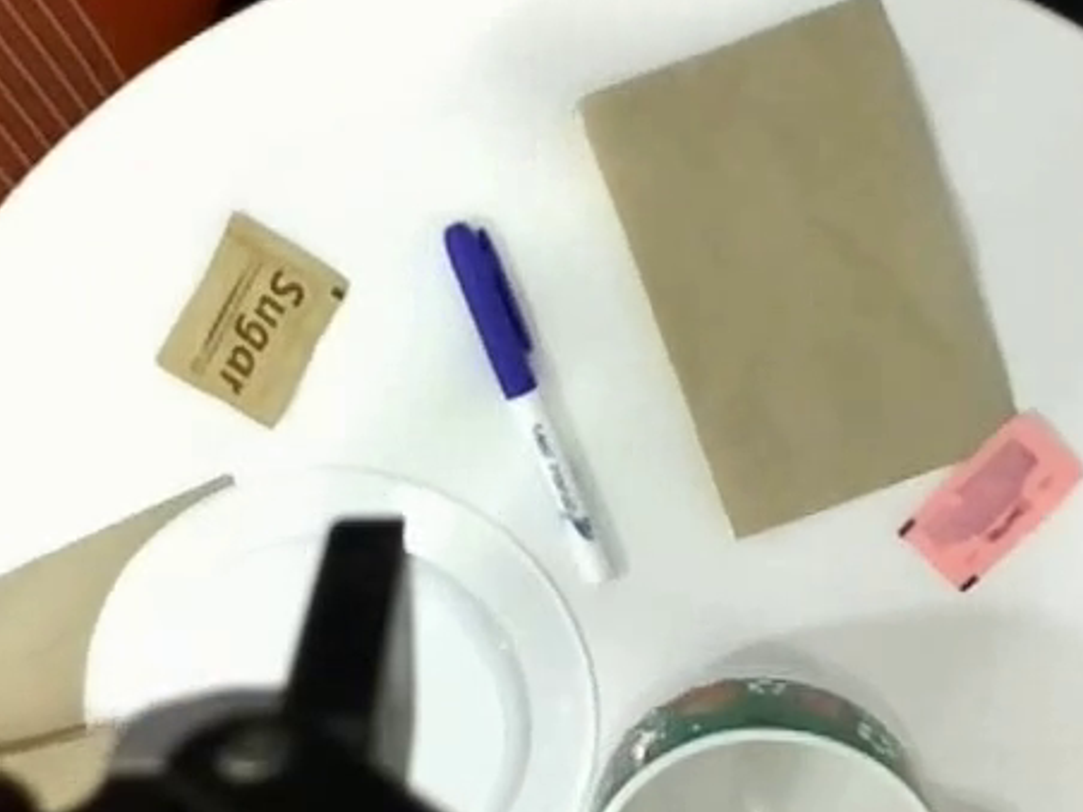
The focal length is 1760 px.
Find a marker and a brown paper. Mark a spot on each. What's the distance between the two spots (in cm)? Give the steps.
Marker: pixel (499, 324), depth: about 60.5 cm
Brown paper: pixel (264, 300), depth: about 61.6 cm
Offset in the image plane: about 8.3 cm
Depth offset = 61.6 - 60.5 = 1.1 cm
Total distance = sqrt(offset in the image plane^2 + depth offset^2) = sqrt(8.3^2 + 1.1^2) = 8.4 cm
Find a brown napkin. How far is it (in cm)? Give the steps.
Position in the image: (765, 144)
Edges: (727, 47), (887, 485)
Apparent size = sqrt((887 - 727)^2 + (485 - 47)^2) = 466 px
Real size: about 16.2 cm
Depth = focal length * real size / apparent size = 1760 * 16.2 / 466 = 61.2 cm
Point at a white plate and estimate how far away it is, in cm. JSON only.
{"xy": [202, 616], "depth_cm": 64.1}
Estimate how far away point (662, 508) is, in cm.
62.5
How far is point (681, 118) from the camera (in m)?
0.59
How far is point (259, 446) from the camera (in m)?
0.63
